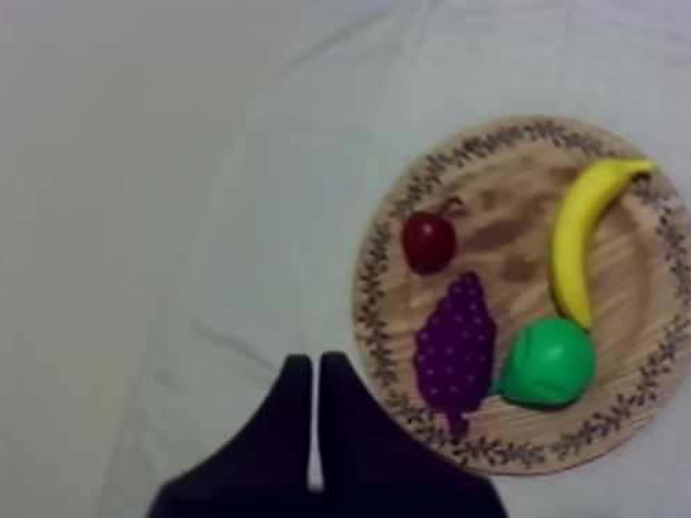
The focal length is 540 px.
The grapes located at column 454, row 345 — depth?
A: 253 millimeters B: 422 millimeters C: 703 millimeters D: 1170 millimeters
B
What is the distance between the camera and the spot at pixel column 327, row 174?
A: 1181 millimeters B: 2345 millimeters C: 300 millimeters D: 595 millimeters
D
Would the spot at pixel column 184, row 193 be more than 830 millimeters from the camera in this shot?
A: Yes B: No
B
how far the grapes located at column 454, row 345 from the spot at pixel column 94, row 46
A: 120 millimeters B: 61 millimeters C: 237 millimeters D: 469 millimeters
D
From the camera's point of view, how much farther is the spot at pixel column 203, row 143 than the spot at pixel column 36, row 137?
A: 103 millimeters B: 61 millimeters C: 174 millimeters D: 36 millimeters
C
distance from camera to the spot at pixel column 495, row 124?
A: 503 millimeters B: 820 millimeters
A
